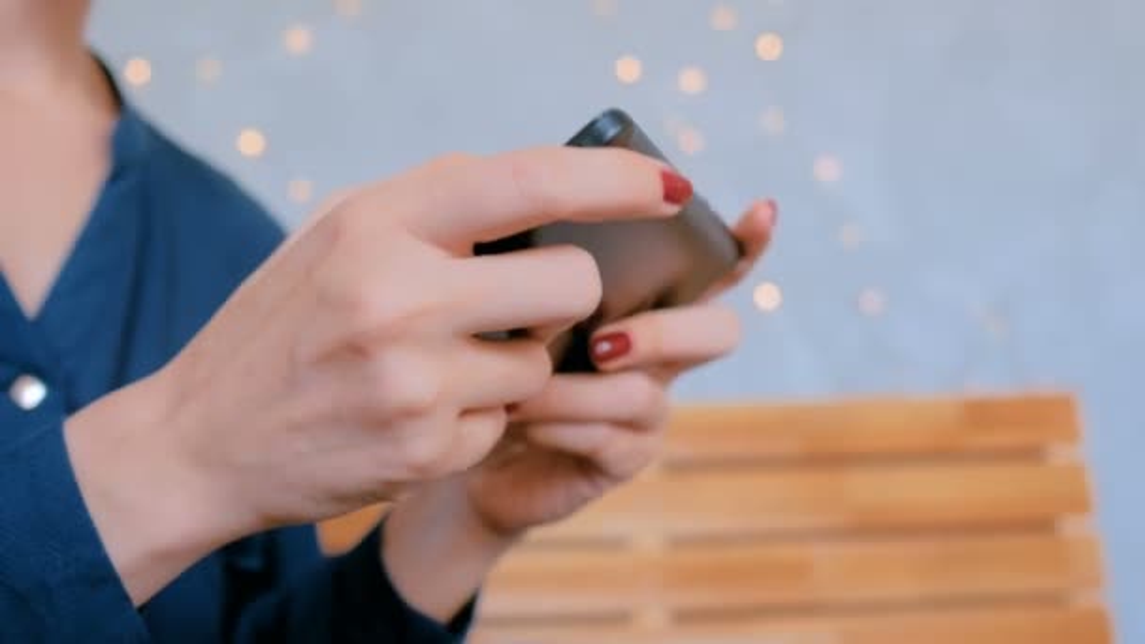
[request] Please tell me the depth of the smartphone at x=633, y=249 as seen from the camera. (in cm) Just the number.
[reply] 48.7
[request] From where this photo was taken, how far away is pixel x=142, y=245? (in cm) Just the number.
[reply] 58.7
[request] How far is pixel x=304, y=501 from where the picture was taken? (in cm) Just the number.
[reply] 41.3
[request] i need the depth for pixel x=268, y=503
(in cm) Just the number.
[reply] 41.2
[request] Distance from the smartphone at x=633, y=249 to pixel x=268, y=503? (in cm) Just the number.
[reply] 13.4
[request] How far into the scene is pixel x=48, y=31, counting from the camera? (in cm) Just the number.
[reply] 57.0
